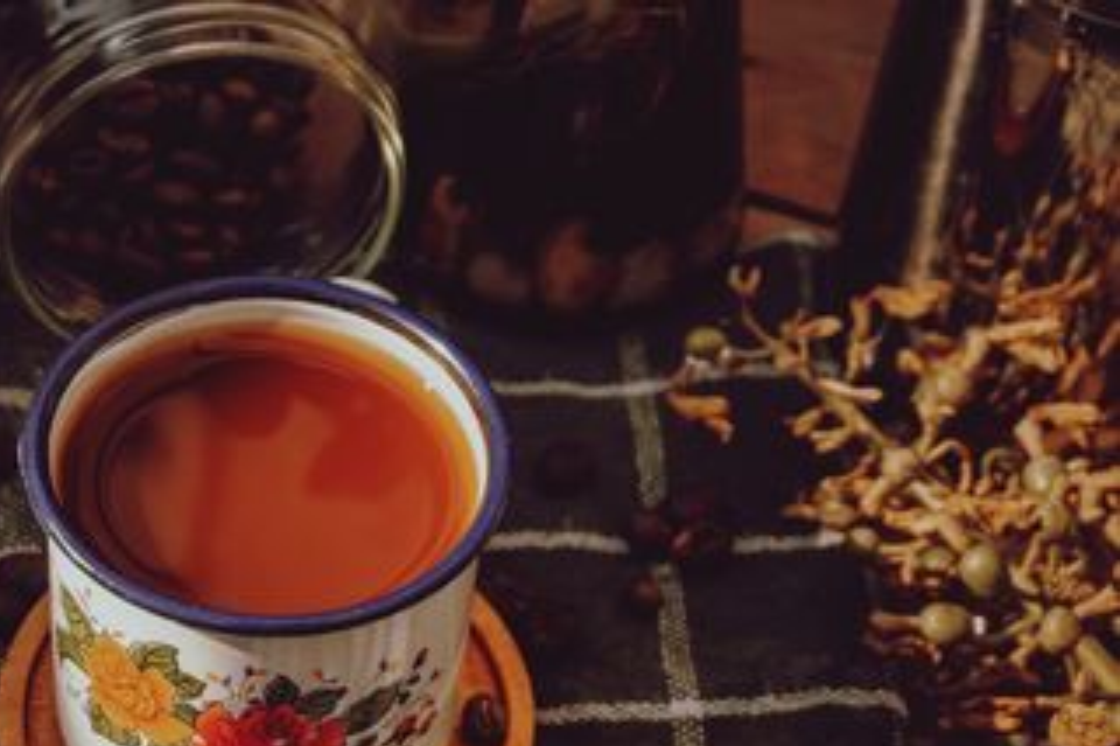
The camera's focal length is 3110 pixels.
What's the minimum gripper opening that fits around the blue mug rim located at (271, 292)? I need it in centimeters. Answer: Around 8.1 centimeters
How far is the white enamel mug located at (260, 677) from me, looking through this camera? I need it in centimeters. Answer: Around 50.3 centimeters
what depth is the blue mug rim located at (271, 292) at
I need it in centimeters. Answer: Around 54.5 centimeters
